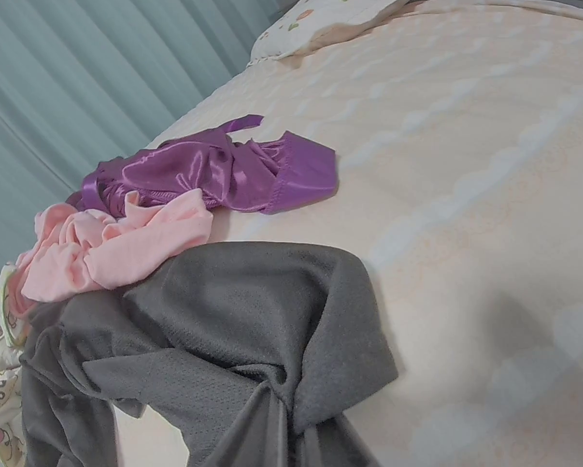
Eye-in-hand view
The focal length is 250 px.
Please determine whether pixel [76, 181] is closer to the camera than pixel [386, 214]. Answer yes or no. no
Please determine whether pixel [139, 456] is closer to the camera than pixel [104, 311]. Answer yes or no. yes
Please determine whether pixel [478, 167] is closer to the camera than pixel [193, 208]. Answer yes or no. yes
the depth at pixel [366, 227]? Tell me briefly. About 0.127 meters.
Tell me how far it is between pixel [139, 456] and pixel [366, 227]. Tell me briefly. Looks like 0.180 meters.
